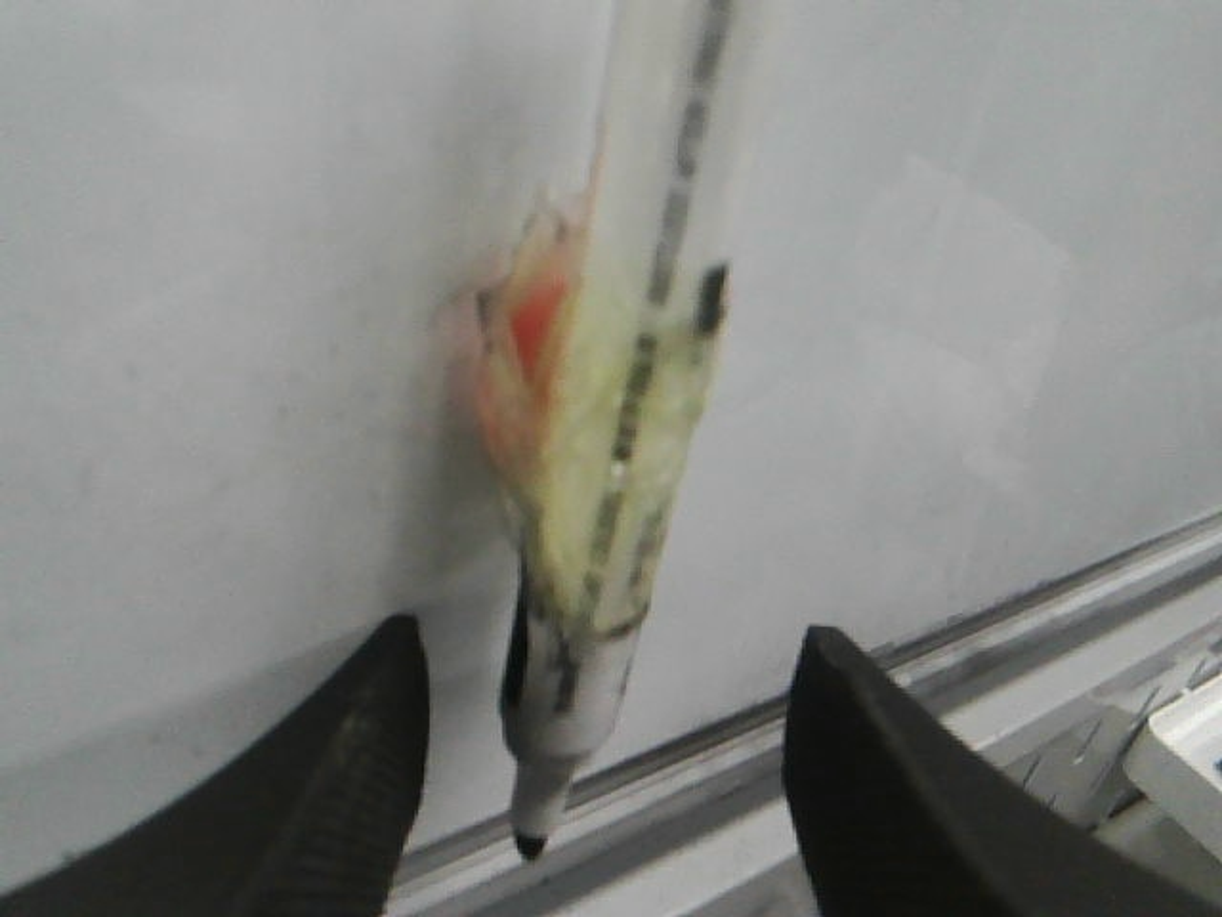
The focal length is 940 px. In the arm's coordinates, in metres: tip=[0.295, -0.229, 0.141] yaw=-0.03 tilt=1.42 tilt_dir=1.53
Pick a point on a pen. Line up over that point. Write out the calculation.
Pen: pixel (640, 383)
Spot straight below the gripper: (608, 688)
Gap right in the image ≈ -0.004 m
Gap up in the image ≈ -0.007 m (measured in the arm's xy plane; from this camera angle, the point appears above the landing spot)
Image right, in the arm's axes = (cos(yaw), sin(yaw)) = (cos(-0.03), sin(-0.03)) = (1.000, -0.030)
Image up, in the arm's axes = (-sin(yaw), cos(yaw)) = (0.030, 1.000)
Move = gap right × image right + gap up × image up = -0.004 × (1.000, -0.030) + (-0.007) × (0.030, 1.000) = (-0.004, -0.007) m
Target = tip + move = (0.295, -0.229) + (-0.004, -0.007) = (0.291, -0.236) m
Length of the move = √((-0.004)² + (-0.007)²) = 0.008 m
Lined up before moving (within 0.02 m)? 0.008 < 0.02, so yes
